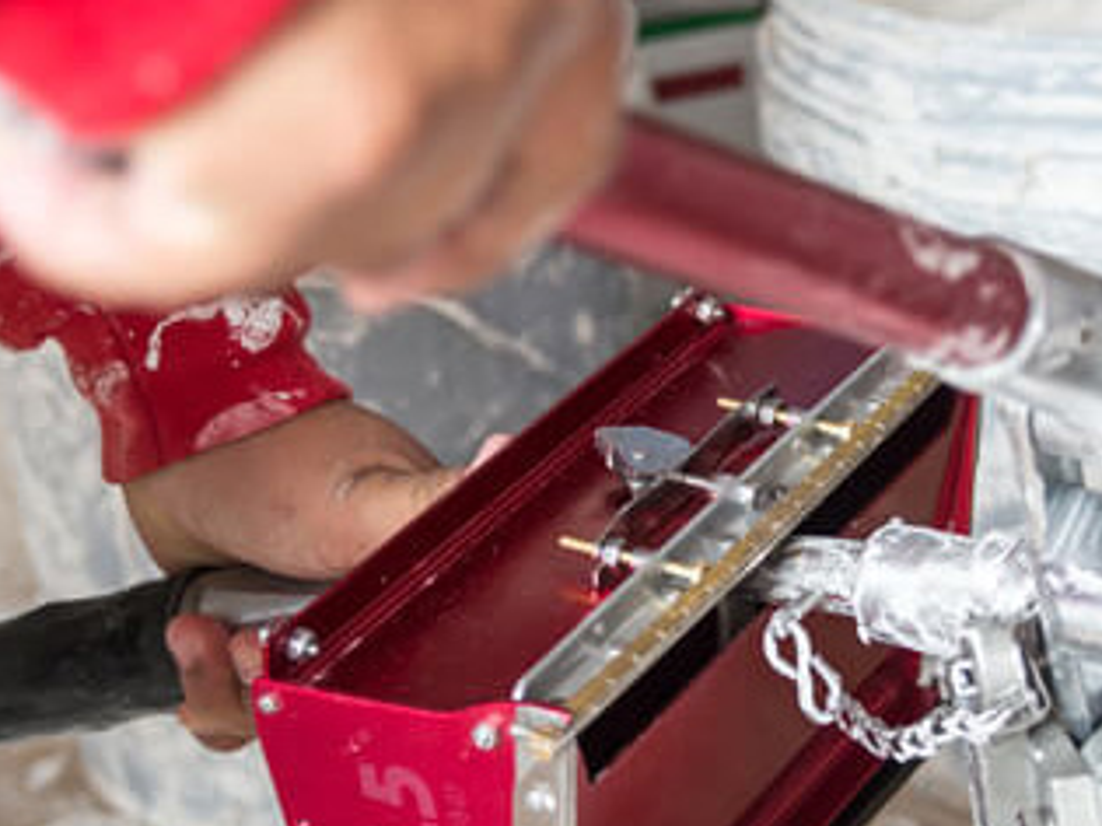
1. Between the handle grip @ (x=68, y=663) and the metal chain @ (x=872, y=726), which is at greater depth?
The handle grip.
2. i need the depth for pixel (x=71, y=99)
About 61.6 centimeters.
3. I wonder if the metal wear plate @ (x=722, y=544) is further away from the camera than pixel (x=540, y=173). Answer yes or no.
Yes.
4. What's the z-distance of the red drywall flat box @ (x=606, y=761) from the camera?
About 97.0 centimeters.
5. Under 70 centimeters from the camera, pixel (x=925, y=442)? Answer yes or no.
No.
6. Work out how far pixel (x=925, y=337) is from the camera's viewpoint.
About 75.0 centimeters.
